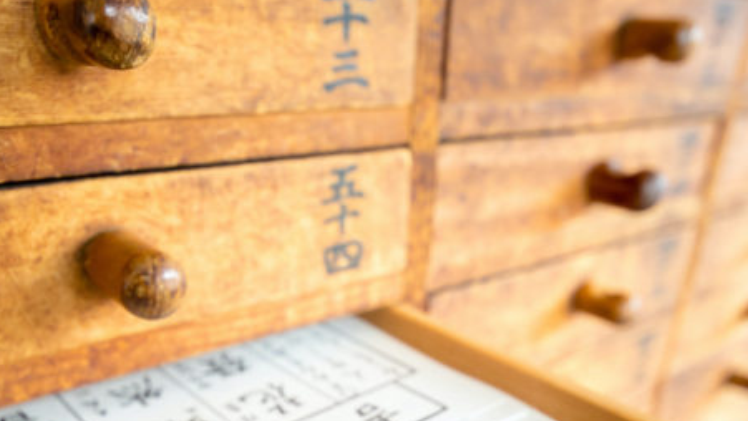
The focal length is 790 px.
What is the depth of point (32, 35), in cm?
17.6
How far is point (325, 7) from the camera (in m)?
0.220
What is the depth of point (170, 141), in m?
0.203
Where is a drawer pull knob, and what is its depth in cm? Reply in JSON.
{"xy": [97, 22], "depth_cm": 16.0}
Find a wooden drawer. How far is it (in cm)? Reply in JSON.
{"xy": [582, 47], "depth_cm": 29.5}
